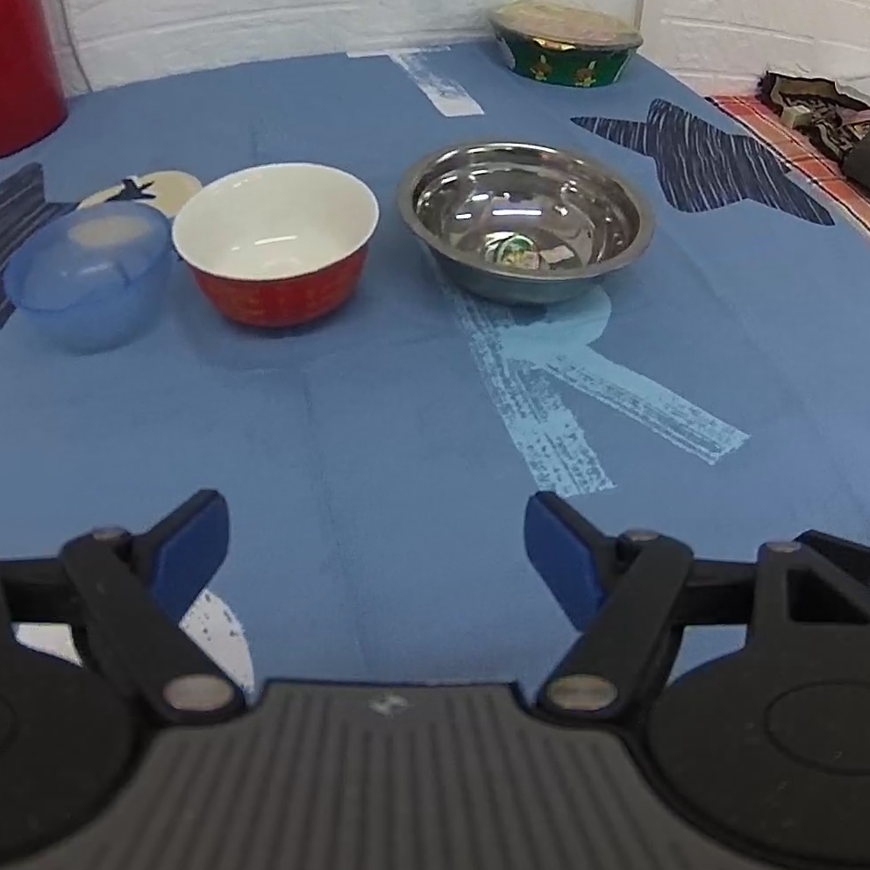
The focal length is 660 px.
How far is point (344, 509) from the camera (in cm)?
27.1
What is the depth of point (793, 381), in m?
0.320
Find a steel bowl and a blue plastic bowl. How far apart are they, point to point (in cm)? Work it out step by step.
Steel bowl: pixel (517, 221), depth ≈ 39.3 cm
Blue plastic bowl: pixel (89, 277), depth ≈ 38.0 cm
Gap across the image ≈ 27.0 cm
Depth gap = 39.3 - 38.0 = 1.3 cm
Total distance = √(gap across the image² + depth gap²) = √(27.0² + 1.3²) = 27.0 cm
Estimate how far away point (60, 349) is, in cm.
34.1
